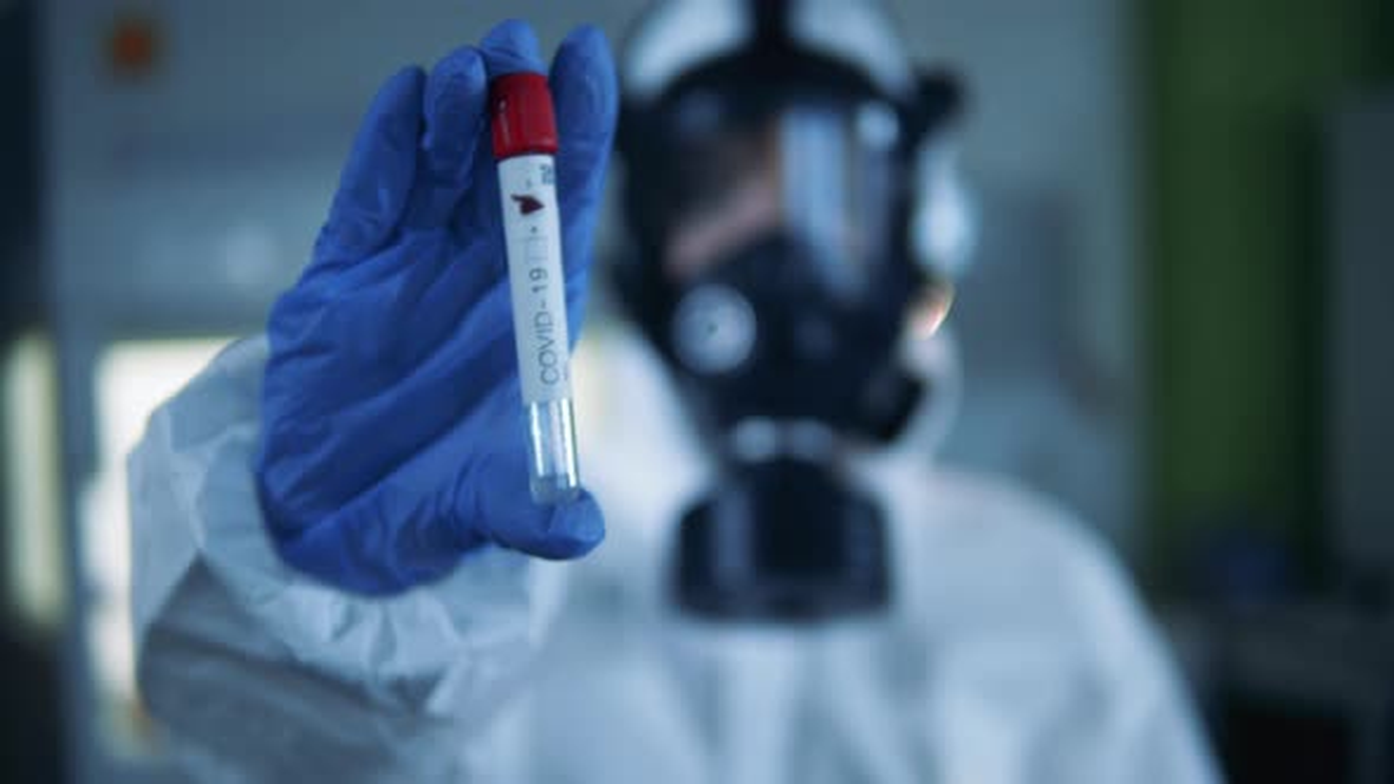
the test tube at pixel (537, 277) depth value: 28.1 cm
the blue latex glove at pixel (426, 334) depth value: 33.3 cm
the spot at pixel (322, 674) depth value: 34.8 cm
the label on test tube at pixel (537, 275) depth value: 28.1 cm
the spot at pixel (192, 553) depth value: 33.8 cm
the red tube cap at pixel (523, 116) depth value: 27.9 cm
